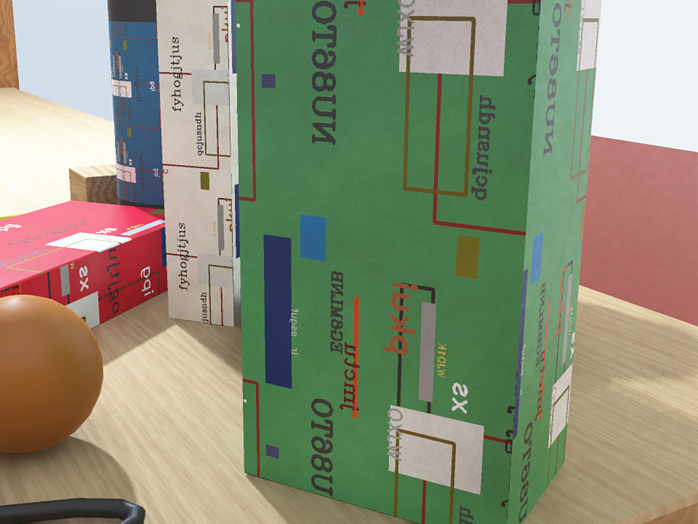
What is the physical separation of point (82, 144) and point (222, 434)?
835mm

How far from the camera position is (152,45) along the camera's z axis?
1.792 ft

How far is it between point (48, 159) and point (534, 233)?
839 millimetres

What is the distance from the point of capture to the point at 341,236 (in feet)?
0.918

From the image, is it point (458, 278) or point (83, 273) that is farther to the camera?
point (83, 273)

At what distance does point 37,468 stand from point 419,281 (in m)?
0.156

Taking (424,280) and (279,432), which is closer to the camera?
(424,280)

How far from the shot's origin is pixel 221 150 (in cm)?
44.8

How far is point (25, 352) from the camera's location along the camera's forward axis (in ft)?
1.012

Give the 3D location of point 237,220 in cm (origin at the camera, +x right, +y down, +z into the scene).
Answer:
(-5.6, -2.1, 46.0)

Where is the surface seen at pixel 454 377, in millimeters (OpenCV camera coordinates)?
(31, 34, 272)

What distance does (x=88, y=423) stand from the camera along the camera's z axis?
35.9 cm

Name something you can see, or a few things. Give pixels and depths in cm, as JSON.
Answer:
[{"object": "ball", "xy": [44, 372], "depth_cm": 31.0}]

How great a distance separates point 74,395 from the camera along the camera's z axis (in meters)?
0.318

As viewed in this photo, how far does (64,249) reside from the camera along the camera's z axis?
0.466 meters

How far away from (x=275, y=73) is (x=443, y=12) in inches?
2.26

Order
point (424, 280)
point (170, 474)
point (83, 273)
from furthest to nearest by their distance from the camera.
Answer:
point (83, 273) → point (170, 474) → point (424, 280)

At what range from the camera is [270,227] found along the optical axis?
29.2 centimetres
